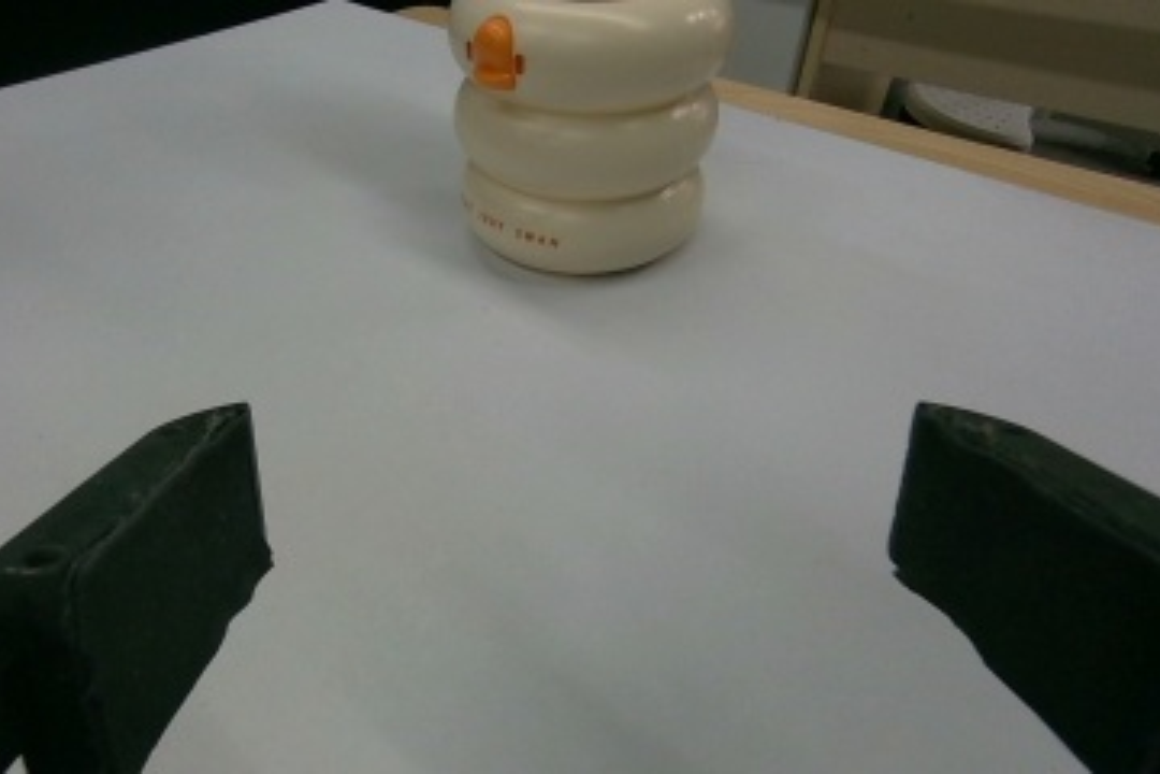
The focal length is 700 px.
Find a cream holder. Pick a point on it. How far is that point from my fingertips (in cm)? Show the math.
Where the fingertips would meet: pixel (569, 427), depth: about 11.2 cm
Cream holder: pixel (584, 108), depth: about 23.6 cm
Forward = object depth - fingertip depth = 23.6 - 11.2 = 12.4 cm
Right of the fingertips: about 1.5 cm
Down from the fingertips: about -10.0 cm
Straight-line distance = sqrt(forward^2 + right^2 + down^2) = sqrt(12.4^2 + 1.5^2 + (-10.0)^2) = 16.0 cm
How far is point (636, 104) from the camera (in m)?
0.24
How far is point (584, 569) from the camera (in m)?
0.18
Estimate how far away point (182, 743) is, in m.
0.15
